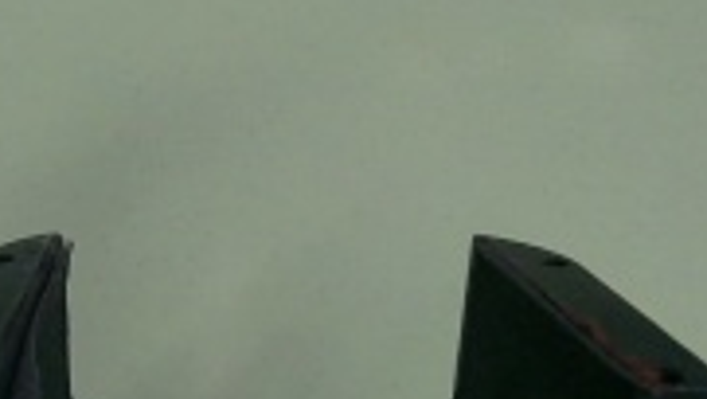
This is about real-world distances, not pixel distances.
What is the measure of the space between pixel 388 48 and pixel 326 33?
0.77 inches

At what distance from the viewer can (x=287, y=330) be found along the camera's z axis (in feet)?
0.719

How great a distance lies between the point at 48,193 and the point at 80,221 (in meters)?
0.011

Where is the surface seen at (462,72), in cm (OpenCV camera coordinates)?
(3.1, -3.8, 26.9)

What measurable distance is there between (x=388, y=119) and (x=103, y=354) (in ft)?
0.355

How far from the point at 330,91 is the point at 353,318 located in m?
0.068

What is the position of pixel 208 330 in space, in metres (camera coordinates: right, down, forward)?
(-0.037, 0.033, 0.211)

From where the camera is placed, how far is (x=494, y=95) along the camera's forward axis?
26.9cm

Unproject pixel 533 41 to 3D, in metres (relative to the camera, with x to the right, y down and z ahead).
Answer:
(0.053, -0.048, 0.281)

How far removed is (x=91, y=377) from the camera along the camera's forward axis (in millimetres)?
193

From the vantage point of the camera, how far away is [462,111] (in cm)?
26.3

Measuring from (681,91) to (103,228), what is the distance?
186 mm

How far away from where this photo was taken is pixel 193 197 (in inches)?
8.81

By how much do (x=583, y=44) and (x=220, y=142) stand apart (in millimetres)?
123

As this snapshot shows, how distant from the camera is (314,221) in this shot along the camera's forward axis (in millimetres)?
234

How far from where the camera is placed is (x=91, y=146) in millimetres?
218

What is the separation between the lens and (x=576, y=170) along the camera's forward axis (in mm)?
268

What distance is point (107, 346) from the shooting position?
0.199m
